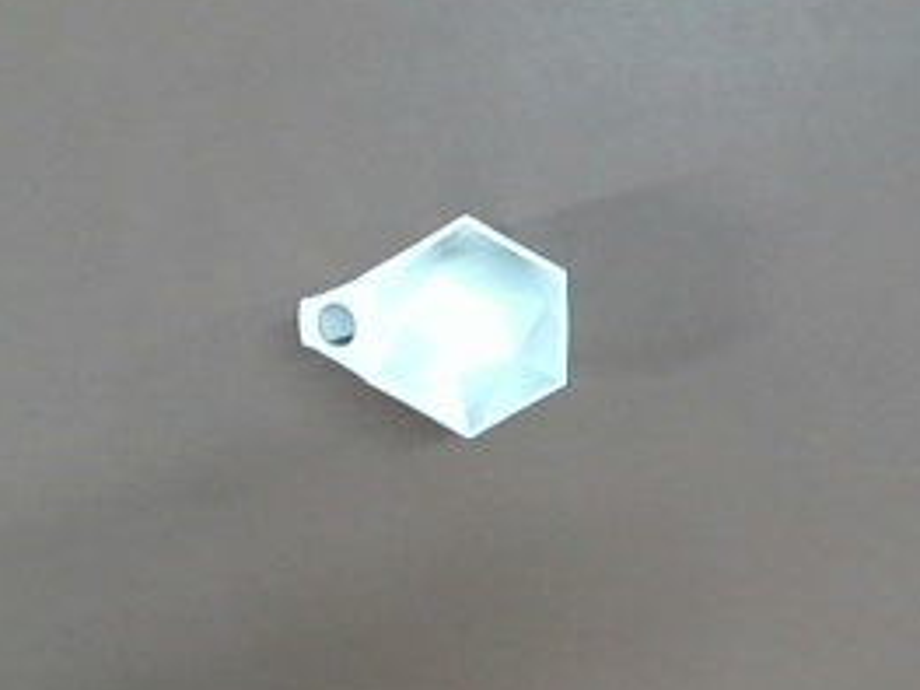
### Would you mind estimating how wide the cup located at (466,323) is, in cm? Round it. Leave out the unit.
10

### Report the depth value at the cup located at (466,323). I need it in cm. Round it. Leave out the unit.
62

